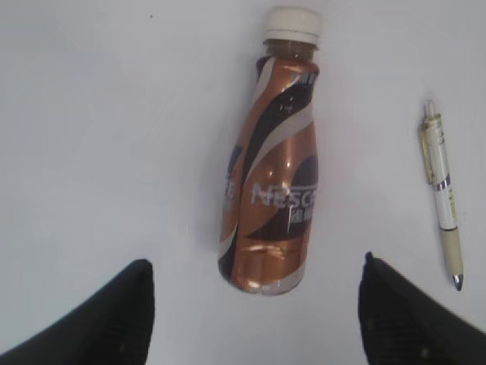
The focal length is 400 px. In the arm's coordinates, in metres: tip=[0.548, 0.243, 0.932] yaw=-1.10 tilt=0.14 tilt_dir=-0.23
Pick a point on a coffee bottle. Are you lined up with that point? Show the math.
Coffee bottle: at (273, 176)
Going straight down, the gripper lands at: (236, 186)
Gap right in the picture ≈ 0.020 m
Gap up in the picture ≈ 0.007 m
Picture right, in the arm's axes = (cos(yaw), sin(yaw)) = (cos(-1.10), sin(-1.10)) = (0.454, -0.891)
Picture up, in the arm's axes = (-sin(yaw), cos(yaw)) = (0.891, 0.454)
Move = gap right × picture right + gap up × picture up = 0.020 × (0.454, -0.891) + 0.007 × (0.891, 0.454) = (0.015, -0.015) m
New position = tip + move = (0.548, 0.243) + (0.015, -0.015) = (0.563, 0.228) m
Distance to move = √(0.015² + (-0.015)²) = 0.021 m
Lined up (within 0.02 m)? 0.021 ≥ 0.02, so no
